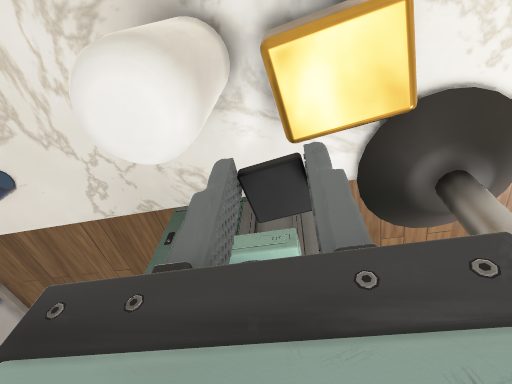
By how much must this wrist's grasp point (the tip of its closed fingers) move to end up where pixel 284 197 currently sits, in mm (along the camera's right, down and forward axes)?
(7, 16, 1)

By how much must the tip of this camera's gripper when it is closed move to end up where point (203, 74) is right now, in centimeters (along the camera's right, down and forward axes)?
(-5.7, -9.8, 12.4)

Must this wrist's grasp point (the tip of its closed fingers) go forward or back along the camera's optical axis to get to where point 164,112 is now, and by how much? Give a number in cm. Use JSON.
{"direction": "forward", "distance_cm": 8.4}

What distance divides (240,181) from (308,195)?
0.036 metres

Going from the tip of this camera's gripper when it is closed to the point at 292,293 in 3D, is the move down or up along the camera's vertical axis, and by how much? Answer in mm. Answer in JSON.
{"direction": "down", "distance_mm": 33}

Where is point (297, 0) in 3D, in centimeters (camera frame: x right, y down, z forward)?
(5.3, -24.3, 37.1)

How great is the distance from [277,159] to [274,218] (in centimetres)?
3.5

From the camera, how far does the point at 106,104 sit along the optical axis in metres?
0.234

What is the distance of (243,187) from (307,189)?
0.108 feet

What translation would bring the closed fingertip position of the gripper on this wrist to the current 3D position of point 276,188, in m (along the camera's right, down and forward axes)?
(0.003, 0.011, -0.002)

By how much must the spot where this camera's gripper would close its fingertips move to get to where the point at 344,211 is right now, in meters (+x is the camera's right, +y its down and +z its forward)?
(0.021, 0.019, -0.058)

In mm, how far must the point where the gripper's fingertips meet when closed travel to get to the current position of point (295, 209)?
26

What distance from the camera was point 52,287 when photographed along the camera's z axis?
3.02 inches

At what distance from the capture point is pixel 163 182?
0.541 m

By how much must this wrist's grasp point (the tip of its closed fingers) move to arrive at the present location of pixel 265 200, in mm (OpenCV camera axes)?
(-3, 17, 3)

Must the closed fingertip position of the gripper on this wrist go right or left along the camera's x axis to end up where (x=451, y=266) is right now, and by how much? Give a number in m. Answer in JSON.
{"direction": "right", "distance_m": 0.029}

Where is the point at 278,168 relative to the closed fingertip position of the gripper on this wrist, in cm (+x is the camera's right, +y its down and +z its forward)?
(0.3, 0.1, -0.8)

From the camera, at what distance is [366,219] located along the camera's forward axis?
1.694 meters

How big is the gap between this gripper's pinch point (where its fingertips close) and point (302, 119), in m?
0.222

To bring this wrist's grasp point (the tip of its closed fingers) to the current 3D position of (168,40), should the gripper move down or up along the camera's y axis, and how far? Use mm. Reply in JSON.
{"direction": "up", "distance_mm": 117}
